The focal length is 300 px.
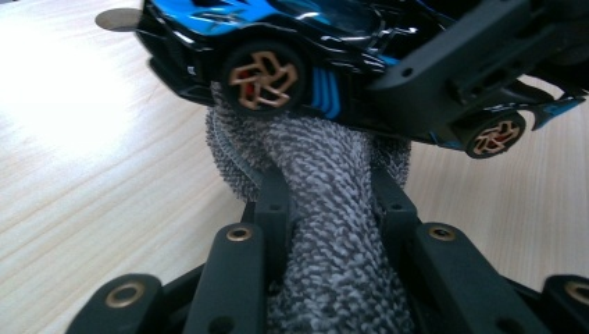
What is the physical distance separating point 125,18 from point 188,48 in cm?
28.7

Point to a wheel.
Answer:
[261,77]

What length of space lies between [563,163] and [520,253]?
0.116 m

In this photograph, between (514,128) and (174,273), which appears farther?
(174,273)

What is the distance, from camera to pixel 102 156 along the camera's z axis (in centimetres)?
18.0

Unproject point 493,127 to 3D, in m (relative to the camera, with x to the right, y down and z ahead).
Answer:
(0.070, -0.014, 0.106)

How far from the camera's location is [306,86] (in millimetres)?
85

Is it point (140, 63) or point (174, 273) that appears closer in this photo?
point (174, 273)

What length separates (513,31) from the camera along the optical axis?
2.89 inches

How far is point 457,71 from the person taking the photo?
0.078 meters

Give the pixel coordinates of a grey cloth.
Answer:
(327, 230)

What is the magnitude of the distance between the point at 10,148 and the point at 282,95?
0.185 metres

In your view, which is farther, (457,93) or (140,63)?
(140,63)

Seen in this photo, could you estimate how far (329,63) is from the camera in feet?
0.267

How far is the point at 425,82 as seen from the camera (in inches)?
3.07

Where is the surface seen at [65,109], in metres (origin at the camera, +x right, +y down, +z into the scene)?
(-0.153, -0.039, 0.200)

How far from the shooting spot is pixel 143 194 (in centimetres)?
16.8

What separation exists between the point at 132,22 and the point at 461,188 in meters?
0.331

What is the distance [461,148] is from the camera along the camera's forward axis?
0.111 meters
